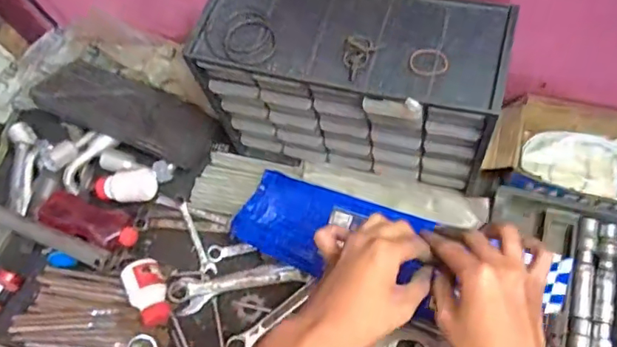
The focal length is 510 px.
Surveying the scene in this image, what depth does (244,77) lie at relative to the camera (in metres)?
0.51

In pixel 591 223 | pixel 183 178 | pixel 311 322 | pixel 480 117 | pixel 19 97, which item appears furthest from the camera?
pixel 19 97

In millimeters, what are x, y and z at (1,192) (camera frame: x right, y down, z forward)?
(-395, 25, 700)

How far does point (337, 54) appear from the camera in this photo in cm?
47.4

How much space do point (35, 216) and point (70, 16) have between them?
288 mm

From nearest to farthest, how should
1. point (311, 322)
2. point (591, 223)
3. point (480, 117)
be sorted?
1. point (311, 322)
2. point (480, 117)
3. point (591, 223)

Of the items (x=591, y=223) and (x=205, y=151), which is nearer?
(x=591, y=223)

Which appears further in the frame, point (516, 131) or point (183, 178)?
point (183, 178)

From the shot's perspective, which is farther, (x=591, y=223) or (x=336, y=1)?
(x=591, y=223)

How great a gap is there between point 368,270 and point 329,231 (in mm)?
73

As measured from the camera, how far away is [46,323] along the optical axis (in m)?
0.60

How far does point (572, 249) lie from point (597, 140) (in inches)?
5.47

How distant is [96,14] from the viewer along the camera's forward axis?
2.408ft

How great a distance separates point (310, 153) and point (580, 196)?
0.31m

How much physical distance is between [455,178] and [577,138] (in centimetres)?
16.9

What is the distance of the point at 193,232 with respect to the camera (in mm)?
633

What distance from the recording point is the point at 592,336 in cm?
51.6

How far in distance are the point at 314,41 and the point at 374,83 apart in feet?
0.23

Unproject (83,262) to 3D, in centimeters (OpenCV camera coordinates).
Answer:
(-27.1, 10.8, 64.6)

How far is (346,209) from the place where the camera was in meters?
0.60

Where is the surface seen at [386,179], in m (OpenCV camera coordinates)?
(0.092, 0.007, 0.599)

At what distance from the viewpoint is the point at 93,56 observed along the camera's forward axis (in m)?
0.75

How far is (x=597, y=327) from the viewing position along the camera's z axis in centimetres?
51.8
